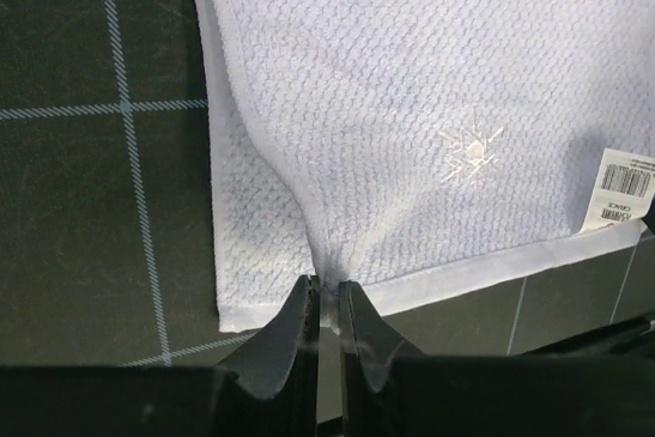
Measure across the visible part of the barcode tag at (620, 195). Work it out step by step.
True size ≈ 2.7 cm
Endpoints: (594, 188), (649, 204)
Size in the image = √((649 - 594)² + (204 - 188)²) = 57 px
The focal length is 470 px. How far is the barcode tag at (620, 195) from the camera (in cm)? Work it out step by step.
Depth = focal length · true size / size in the image = 470 · 2.7 / 57 = 22.3 cm
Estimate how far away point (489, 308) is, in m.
0.289
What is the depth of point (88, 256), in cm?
17.6
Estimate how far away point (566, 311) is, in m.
0.328
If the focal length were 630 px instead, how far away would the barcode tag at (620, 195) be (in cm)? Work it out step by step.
Depth = focal length · true size / size in the image = 630 · 2.7 / 57 = 29.8 cm
